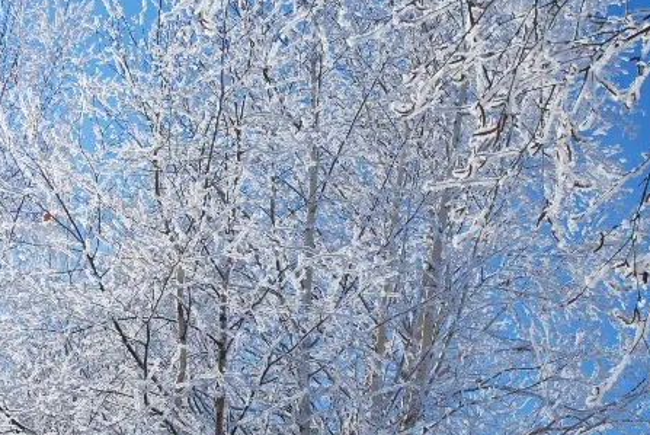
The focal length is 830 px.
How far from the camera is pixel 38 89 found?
669 centimetres

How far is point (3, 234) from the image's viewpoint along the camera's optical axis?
12.8ft

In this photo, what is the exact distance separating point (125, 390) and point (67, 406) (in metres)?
0.36

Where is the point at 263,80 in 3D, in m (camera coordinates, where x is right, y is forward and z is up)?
(-0.30, 3.96, 0.66)

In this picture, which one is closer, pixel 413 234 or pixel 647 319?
pixel 647 319

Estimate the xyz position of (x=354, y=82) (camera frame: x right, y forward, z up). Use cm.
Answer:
(16, 481, 78)

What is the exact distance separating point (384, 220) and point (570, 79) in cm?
246

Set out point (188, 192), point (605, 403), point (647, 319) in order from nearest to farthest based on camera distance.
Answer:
point (647, 319)
point (188, 192)
point (605, 403)

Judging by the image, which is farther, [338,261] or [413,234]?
[413,234]

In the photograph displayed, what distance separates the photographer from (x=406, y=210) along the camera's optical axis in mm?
4528

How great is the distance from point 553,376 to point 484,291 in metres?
0.50

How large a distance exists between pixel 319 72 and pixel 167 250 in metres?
1.33

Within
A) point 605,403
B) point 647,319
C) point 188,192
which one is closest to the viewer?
point 647,319

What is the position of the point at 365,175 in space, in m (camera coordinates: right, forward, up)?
(0.22, 4.81, 0.24)

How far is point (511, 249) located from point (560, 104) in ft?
8.52

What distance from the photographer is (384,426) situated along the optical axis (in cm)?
370

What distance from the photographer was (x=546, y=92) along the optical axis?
7.53 feet

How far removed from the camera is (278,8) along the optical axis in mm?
4036

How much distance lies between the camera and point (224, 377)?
133 inches

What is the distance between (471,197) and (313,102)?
3.54 feet

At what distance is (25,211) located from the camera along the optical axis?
544 centimetres

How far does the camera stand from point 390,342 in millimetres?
4527

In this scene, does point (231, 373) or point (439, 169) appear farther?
point (439, 169)
